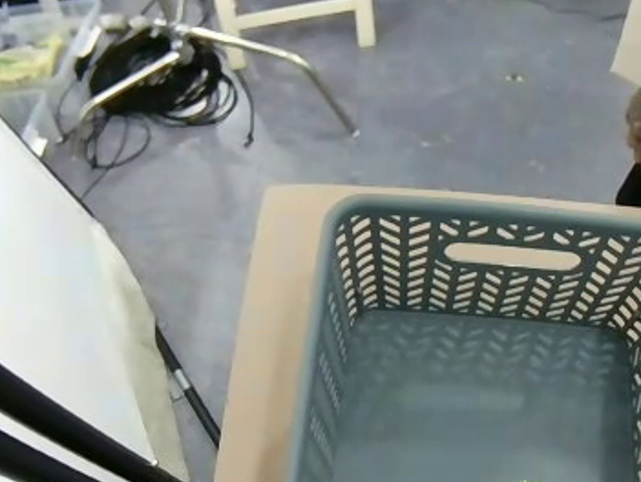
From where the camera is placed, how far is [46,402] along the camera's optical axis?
1.266ft

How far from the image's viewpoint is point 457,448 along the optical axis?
1.362 ft

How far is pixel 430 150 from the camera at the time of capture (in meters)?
1.652

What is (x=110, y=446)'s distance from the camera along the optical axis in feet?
1.519

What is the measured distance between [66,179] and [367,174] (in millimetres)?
812

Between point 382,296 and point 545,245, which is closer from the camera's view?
point 545,245

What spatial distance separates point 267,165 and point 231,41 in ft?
1.089

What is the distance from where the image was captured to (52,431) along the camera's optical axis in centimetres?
39.5

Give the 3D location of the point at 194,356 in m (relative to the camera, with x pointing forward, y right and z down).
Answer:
(1.421, -0.277, 0.249)

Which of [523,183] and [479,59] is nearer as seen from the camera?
[523,183]

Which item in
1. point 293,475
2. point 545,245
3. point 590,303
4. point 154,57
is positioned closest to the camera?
point 293,475

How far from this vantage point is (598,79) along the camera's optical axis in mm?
1753

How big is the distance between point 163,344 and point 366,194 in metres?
1.150

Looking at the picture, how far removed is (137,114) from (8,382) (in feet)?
5.150

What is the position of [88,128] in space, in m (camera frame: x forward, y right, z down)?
(1.811, -0.662, -0.329)

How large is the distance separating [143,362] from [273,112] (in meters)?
0.754

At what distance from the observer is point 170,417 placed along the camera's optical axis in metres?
1.339

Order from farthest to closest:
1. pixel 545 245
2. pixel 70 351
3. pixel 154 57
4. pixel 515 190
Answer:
pixel 154 57 > pixel 515 190 > pixel 70 351 > pixel 545 245

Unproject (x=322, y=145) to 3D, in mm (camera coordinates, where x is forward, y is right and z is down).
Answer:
(1688, 3, -245)

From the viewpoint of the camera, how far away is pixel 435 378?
0.442 metres

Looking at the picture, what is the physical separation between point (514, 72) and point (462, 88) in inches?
6.54

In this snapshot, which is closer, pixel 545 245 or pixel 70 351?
pixel 545 245

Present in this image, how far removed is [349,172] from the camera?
1633mm
